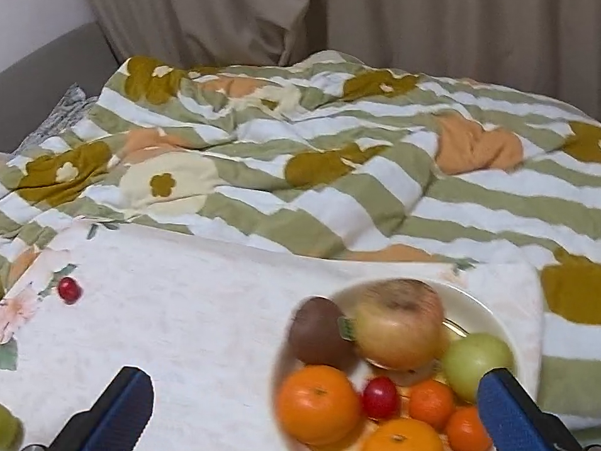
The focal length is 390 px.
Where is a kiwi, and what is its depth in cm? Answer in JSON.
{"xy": [316, 340], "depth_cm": 28.0}
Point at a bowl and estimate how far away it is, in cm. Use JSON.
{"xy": [467, 315], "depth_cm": 31.0}
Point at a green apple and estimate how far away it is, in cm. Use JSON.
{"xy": [470, 357], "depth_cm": 25.3}
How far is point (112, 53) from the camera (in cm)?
144.6
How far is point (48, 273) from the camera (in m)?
0.47
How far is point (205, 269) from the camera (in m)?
0.42
